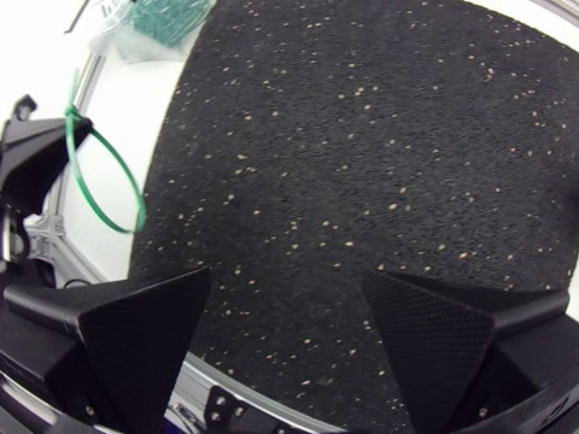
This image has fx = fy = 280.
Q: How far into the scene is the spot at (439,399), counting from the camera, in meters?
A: I'd say 0.055 m.
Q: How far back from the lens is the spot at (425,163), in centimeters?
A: 25.2 cm from the camera.
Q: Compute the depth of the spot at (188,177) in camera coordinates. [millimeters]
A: 352 mm.
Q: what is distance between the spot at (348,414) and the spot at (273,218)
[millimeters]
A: Roughly 264 mm in a straight line.
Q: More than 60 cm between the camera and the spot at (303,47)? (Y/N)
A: N
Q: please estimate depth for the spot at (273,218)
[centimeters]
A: Maybe 30.8 cm.
